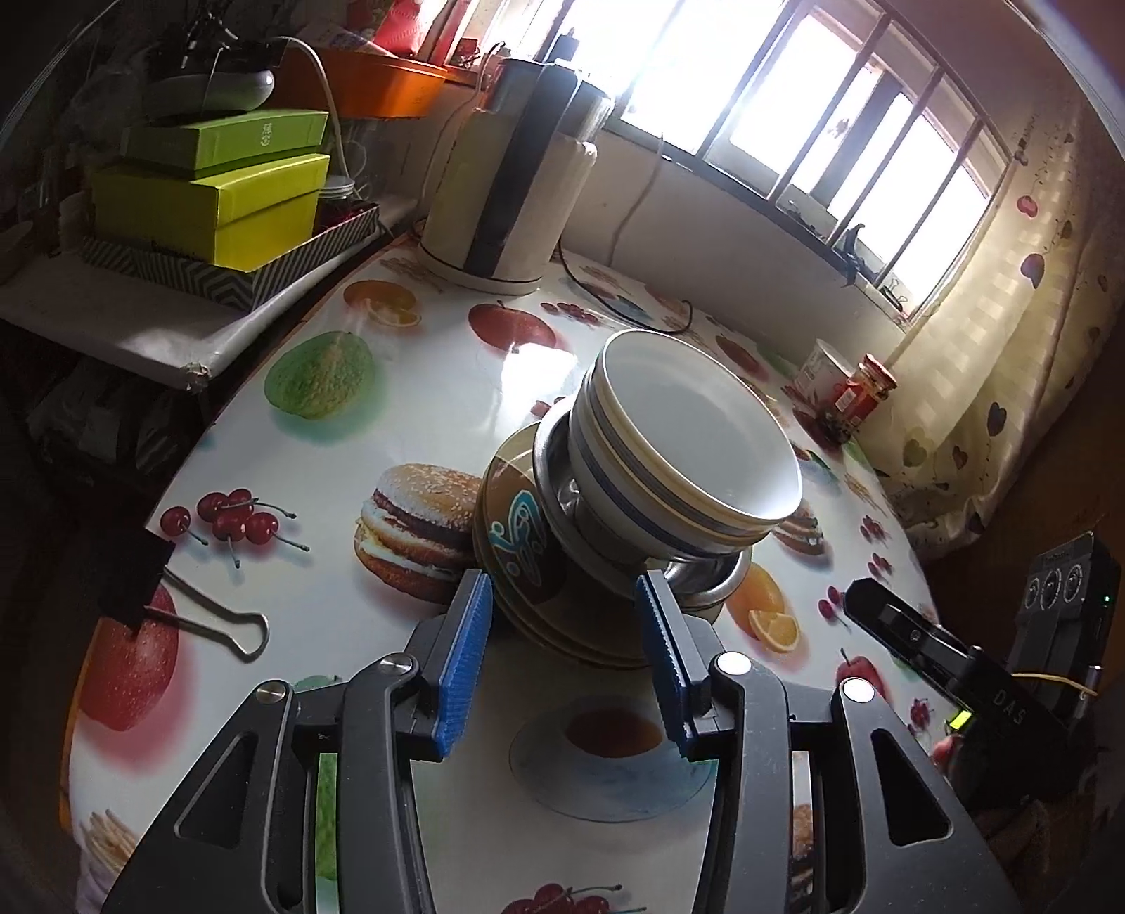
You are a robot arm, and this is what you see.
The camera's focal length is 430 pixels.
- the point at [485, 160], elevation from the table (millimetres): 129
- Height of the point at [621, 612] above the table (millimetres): 30
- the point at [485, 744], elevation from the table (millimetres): 0
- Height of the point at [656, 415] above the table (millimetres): 92
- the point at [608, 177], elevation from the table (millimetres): 126
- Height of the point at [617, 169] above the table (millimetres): 145
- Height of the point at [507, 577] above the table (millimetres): 33
